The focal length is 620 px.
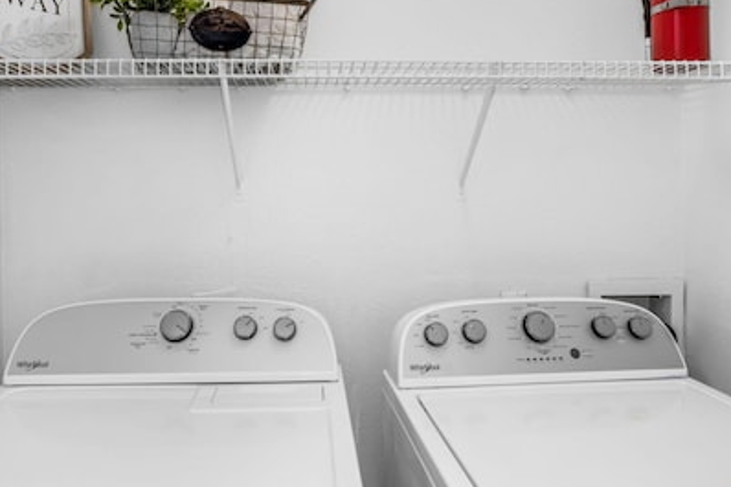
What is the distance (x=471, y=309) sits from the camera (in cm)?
147

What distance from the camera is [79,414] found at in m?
1.20

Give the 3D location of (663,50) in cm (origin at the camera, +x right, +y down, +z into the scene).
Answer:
(68, -45, 142)

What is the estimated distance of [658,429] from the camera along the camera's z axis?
117 centimetres

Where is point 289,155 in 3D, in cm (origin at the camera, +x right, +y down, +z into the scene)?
(-20, -24, 161)

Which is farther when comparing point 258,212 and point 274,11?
point 258,212

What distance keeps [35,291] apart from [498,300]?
3.87 feet

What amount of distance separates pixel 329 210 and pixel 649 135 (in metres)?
0.90

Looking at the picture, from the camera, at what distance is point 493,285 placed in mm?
1704

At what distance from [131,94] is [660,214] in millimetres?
1462

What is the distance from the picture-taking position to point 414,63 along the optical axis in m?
1.46

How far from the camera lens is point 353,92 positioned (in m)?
1.61

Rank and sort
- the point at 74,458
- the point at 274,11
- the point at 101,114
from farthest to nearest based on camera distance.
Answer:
the point at 101,114
the point at 274,11
the point at 74,458

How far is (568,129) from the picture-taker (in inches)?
66.4

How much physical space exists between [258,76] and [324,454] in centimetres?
81

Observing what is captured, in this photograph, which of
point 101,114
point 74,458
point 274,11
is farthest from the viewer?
point 101,114

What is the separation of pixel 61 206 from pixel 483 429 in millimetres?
1170

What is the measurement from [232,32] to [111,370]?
784 mm

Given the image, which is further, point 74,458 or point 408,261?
point 408,261

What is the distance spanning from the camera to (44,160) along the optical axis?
156 centimetres

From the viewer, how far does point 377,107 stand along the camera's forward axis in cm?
162

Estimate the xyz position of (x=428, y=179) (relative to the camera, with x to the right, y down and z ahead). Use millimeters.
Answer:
(169, -176, 1660)
